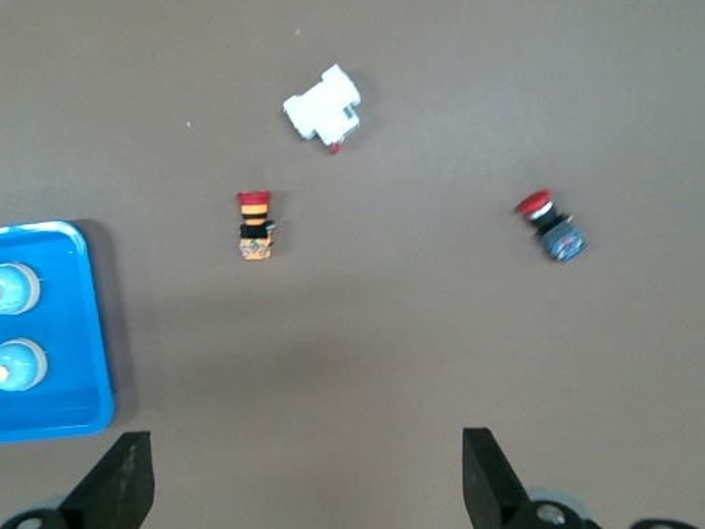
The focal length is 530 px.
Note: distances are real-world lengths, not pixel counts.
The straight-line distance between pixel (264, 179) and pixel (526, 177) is 303 millimetres.
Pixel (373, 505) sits 664 millimetres from the camera.
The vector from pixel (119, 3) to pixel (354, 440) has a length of 594 millimetres.
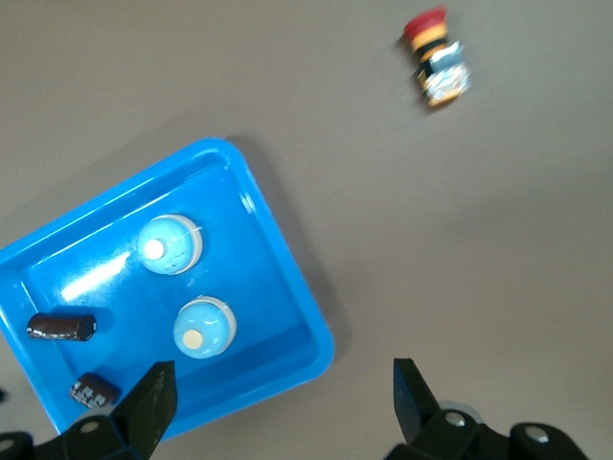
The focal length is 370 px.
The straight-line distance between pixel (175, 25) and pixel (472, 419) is 423 millimetres.
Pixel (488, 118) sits 357 millimetres from the camera.
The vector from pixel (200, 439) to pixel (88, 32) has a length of 465 millimetres.
